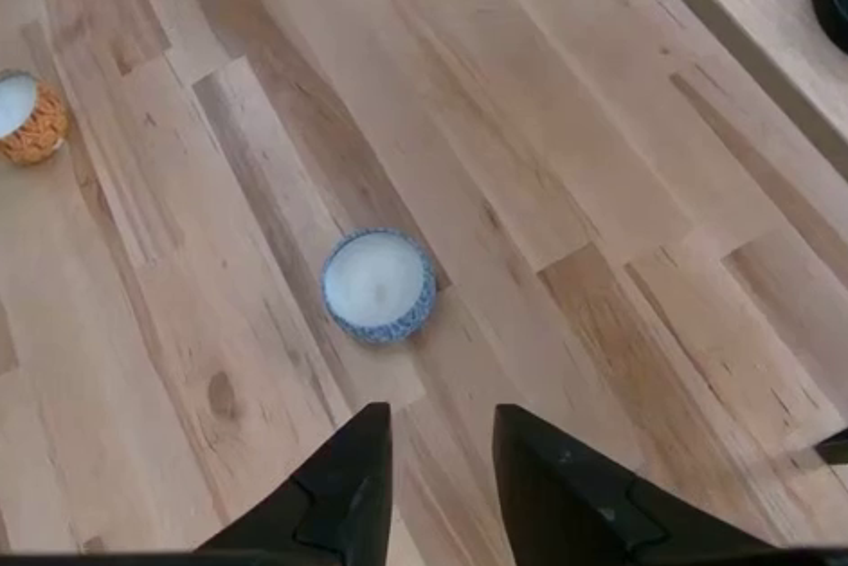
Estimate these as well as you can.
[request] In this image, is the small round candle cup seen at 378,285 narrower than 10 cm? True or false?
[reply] True.
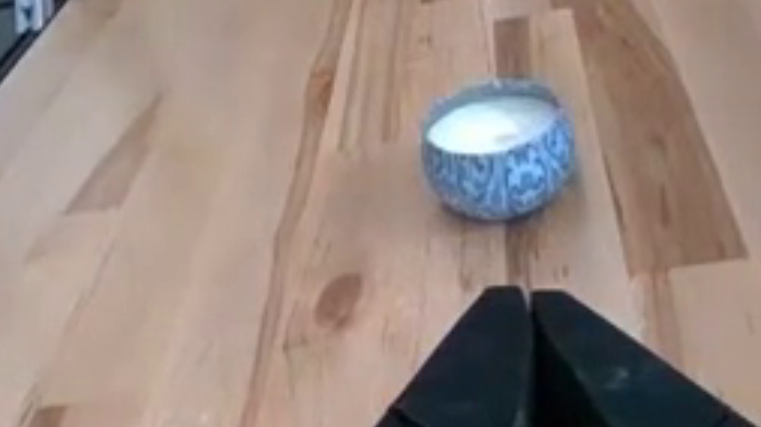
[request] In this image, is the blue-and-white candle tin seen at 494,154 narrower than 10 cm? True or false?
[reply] True.
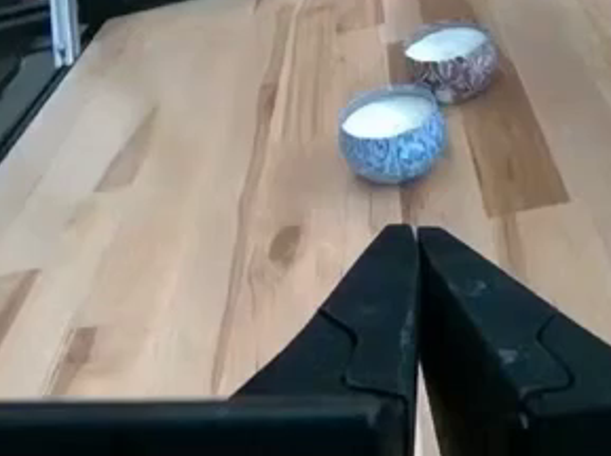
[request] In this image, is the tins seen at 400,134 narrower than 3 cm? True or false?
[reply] False.
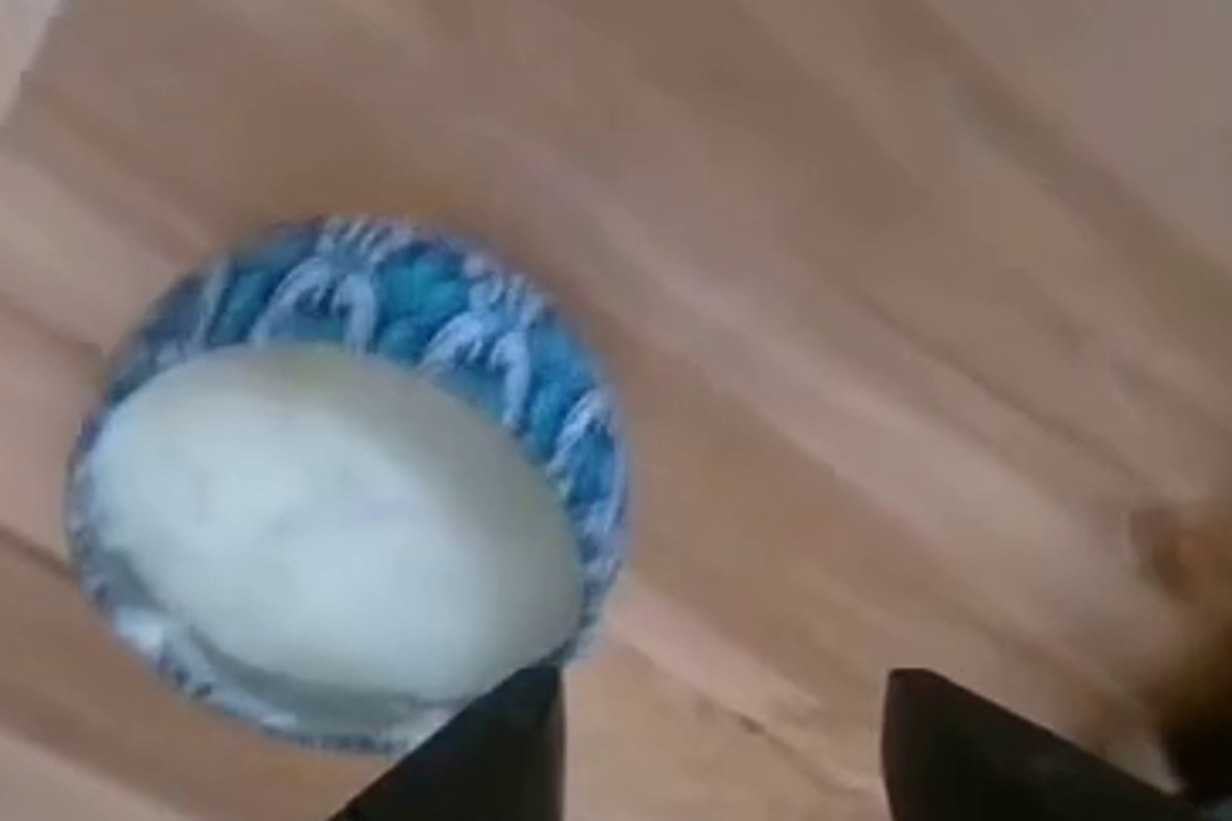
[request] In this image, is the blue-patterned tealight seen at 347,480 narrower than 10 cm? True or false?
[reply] True.
